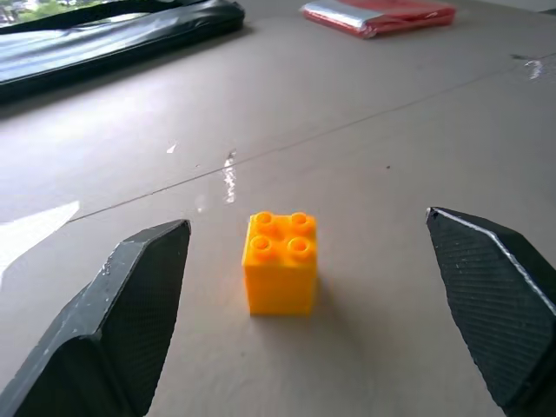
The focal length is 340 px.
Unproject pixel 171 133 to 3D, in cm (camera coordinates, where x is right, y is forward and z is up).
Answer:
(-9.4, 30.1, 6.7)

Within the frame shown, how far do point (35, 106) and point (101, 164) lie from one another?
0.159 metres

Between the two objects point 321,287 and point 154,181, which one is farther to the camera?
point 154,181

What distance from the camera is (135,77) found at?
409 mm

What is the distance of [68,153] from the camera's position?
0.906 feet

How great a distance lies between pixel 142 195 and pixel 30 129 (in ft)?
0.546

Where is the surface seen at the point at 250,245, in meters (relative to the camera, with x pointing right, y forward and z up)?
(-0.012, 0.146, -0.015)

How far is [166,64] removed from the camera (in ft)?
1.451

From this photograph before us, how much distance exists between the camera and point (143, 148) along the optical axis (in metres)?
0.283

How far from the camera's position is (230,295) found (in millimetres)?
168

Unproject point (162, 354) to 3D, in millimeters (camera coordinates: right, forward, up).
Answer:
(-27, 78, -34)

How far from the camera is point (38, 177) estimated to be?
0.820 ft

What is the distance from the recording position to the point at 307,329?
15.5 cm

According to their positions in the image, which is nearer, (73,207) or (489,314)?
(489,314)

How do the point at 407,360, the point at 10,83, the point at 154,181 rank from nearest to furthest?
the point at 407,360 → the point at 154,181 → the point at 10,83

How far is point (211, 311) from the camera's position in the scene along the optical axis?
162 millimetres

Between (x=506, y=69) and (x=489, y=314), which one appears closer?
(x=489, y=314)

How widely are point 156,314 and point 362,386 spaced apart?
3.80 inches

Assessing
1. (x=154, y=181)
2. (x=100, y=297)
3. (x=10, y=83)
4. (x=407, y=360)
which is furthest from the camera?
(x=10, y=83)

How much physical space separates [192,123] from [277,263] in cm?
21.7

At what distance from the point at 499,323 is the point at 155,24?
0.524 metres

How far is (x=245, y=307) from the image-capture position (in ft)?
0.538

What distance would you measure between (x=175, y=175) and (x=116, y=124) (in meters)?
0.112
